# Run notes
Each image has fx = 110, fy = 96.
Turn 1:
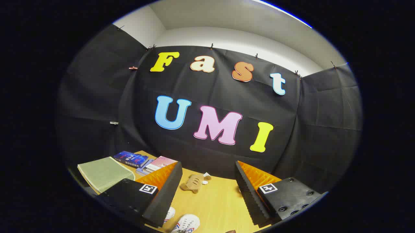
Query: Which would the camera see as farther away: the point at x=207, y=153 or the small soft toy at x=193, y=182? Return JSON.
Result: {"result": "point at x=207, y=153"}
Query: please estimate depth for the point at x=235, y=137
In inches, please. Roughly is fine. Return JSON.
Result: {"result_in": 33}
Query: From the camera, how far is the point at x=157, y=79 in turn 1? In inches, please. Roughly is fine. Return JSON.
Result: {"result_in": 36}
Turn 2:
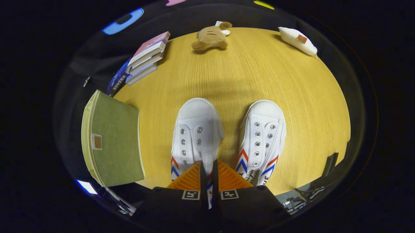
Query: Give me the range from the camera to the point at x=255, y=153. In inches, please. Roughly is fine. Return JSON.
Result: {"result_in": 6}
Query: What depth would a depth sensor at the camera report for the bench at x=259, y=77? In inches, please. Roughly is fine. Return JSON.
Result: {"result_in": 9}
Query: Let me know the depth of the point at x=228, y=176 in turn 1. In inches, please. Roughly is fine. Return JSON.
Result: {"result_in": 33}
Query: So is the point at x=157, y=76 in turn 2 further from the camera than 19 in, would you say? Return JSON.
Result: {"result": false}
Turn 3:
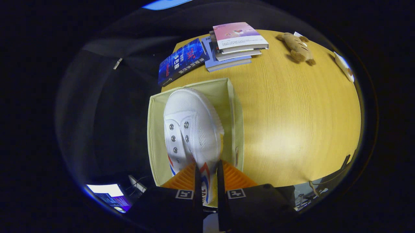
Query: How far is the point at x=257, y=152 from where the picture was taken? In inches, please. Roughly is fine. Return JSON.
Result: {"result_in": 11}
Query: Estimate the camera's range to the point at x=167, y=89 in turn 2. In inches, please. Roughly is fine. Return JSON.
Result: {"result_in": 12}
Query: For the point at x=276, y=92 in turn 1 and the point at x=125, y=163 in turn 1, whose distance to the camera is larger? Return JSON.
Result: {"result": "point at x=276, y=92 in turn 1"}
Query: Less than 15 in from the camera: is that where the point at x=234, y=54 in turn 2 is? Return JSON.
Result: {"result": true}
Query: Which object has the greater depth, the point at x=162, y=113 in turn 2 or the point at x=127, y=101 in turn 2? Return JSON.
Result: {"result": "point at x=127, y=101 in turn 2"}
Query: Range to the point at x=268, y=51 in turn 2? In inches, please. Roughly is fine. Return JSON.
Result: {"result_in": 9}
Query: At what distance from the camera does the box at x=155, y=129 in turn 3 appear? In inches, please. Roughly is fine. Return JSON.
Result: {"result_in": 9}
